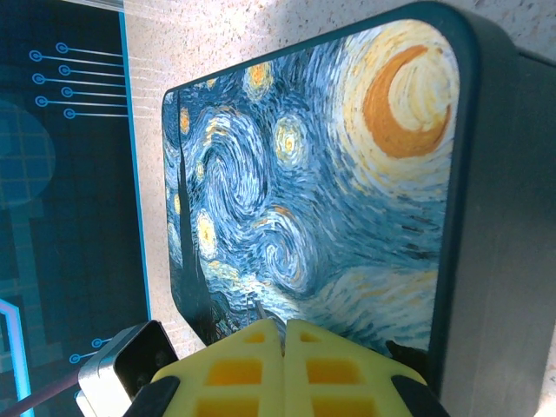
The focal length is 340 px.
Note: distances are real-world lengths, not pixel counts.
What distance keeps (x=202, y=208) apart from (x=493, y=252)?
11.1cm

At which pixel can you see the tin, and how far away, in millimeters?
(304,174), 90 millimeters

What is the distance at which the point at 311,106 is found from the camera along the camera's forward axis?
0.278 feet

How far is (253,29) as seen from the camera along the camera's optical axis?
0.244m

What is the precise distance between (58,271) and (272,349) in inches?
26.21

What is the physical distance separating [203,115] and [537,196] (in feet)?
0.379

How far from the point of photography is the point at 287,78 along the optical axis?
0.091 m

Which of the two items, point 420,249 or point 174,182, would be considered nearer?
point 420,249

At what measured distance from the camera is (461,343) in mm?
68

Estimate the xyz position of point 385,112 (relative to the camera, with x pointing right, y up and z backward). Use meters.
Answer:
(0.021, 0.020, -0.067)

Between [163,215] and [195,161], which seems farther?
[163,215]

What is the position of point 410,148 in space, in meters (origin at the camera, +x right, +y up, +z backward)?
(0.025, 0.012, -0.064)

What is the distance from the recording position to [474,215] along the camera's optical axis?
6.2 centimetres

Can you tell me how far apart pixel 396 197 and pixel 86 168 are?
671mm

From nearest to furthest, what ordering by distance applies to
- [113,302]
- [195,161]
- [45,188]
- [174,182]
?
[195,161]
[174,182]
[45,188]
[113,302]

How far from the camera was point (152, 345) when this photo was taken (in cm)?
19.3

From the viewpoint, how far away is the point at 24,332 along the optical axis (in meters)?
0.582

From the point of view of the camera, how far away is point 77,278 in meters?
0.622
